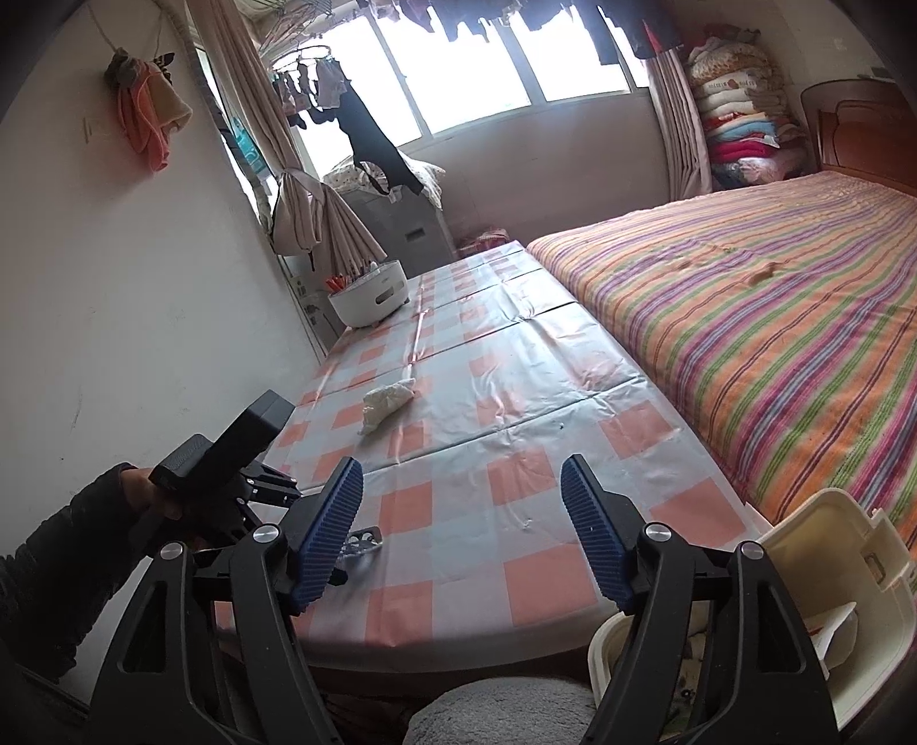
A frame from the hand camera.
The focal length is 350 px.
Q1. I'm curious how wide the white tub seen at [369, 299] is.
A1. Around 4.7 inches

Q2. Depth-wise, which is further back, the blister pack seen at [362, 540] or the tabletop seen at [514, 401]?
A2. The tabletop

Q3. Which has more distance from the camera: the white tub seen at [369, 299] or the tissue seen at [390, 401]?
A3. The white tub

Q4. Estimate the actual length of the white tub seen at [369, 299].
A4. Around 8.3 inches

